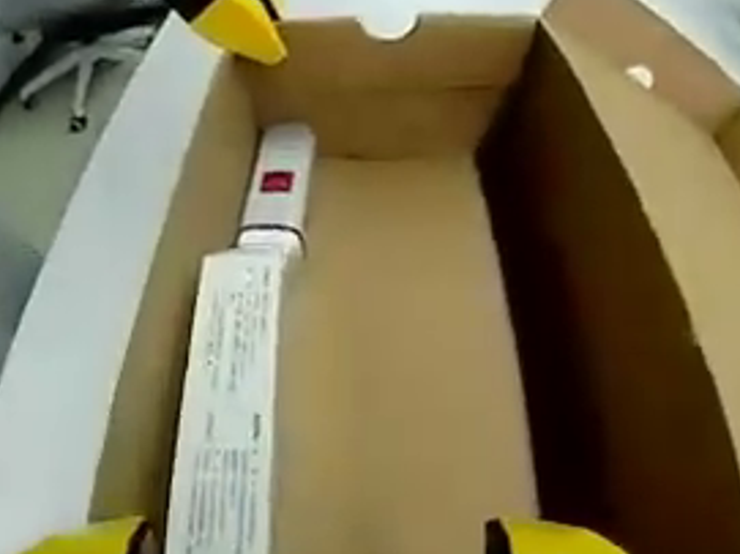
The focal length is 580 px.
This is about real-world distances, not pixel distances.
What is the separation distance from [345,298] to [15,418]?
0.163 metres

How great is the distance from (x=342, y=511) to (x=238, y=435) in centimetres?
6.7

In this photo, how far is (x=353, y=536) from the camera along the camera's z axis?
0.190m

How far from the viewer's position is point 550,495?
0.198 meters

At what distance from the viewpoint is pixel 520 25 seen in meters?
0.256

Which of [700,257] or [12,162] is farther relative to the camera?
[12,162]

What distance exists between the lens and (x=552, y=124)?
0.792ft

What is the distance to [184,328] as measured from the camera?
18.1 cm

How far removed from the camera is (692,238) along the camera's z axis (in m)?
0.182

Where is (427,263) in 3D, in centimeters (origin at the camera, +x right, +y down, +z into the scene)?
(2.7, -0.6, 27.1)

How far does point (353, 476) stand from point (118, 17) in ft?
6.580

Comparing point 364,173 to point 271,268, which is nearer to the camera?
point 271,268

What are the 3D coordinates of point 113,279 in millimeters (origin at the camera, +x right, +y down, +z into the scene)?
(-130, 1, 273)

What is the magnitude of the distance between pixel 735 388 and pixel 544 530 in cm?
8.1

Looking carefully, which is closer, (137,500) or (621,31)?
(137,500)

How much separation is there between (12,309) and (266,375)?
0.194 meters

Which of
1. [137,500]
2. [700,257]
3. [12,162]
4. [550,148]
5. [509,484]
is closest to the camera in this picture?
[137,500]

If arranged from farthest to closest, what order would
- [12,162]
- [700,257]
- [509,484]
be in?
1. [12,162]
2. [509,484]
3. [700,257]

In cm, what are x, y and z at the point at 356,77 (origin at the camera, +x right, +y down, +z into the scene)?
(-0.6, -10.0, 27.7)

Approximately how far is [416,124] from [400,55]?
0.043 m

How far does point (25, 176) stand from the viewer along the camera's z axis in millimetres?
1500

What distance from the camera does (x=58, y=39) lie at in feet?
5.724

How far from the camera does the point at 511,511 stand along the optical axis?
0.642ft
